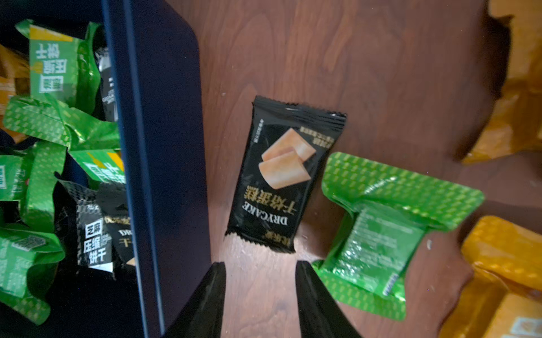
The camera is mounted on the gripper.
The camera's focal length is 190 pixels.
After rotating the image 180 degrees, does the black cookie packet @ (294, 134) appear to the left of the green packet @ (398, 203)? No.
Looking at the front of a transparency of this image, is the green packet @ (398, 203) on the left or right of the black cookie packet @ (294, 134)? Right.
